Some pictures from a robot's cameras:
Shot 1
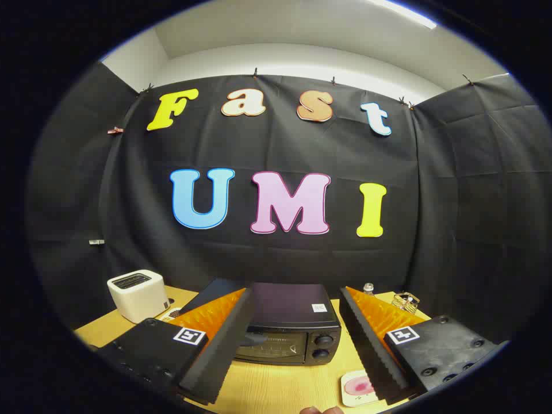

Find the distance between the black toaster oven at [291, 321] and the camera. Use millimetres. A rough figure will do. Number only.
287
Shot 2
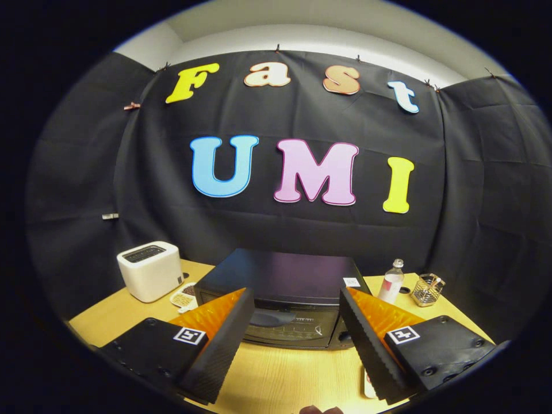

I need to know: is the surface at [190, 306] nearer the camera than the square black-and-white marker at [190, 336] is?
nope
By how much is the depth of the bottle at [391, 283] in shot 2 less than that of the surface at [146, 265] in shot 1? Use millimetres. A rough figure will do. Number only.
354
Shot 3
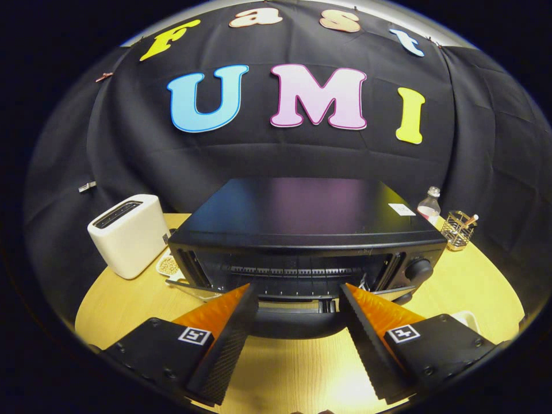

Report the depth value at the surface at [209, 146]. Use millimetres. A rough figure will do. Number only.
654
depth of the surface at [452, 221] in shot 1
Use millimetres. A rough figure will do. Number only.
713
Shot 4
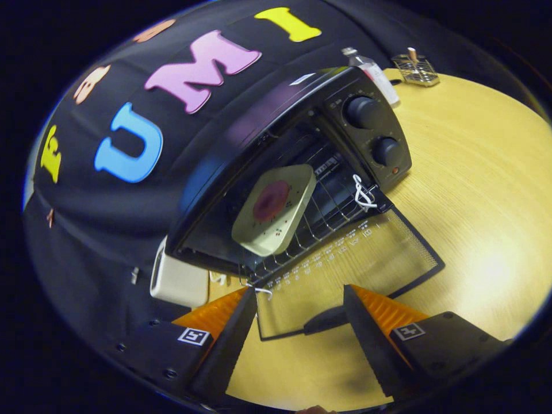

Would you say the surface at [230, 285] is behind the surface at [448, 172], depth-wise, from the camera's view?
yep
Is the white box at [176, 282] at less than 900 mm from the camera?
yep
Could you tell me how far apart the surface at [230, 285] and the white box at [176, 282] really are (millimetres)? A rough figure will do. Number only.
155
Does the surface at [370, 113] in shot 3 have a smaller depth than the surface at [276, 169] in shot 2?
yep
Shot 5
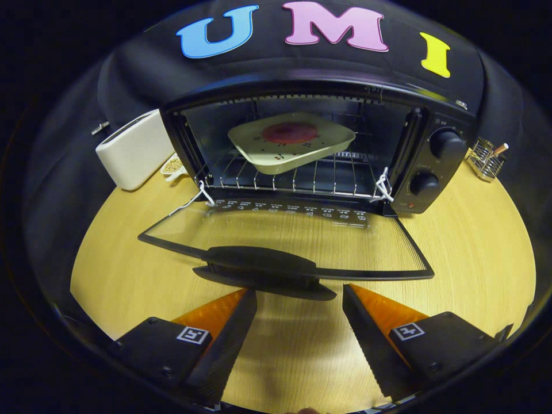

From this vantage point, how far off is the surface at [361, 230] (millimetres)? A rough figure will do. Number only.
219
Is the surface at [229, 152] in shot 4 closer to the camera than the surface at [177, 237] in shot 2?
yep
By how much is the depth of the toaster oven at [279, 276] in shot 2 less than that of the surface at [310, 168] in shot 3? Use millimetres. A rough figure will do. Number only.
334
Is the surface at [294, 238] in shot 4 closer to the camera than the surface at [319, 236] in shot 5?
nope
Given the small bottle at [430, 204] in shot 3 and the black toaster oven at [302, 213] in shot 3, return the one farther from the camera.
small bottle
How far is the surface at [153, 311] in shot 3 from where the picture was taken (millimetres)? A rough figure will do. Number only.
248
